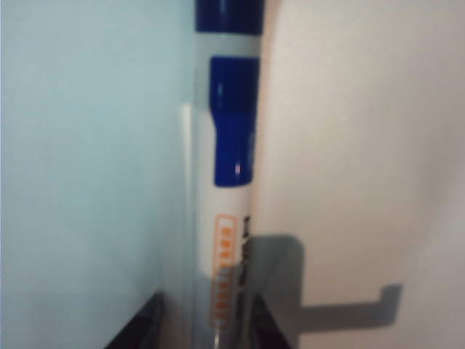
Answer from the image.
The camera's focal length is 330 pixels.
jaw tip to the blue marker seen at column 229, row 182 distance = 40mm
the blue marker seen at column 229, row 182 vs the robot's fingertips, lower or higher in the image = higher
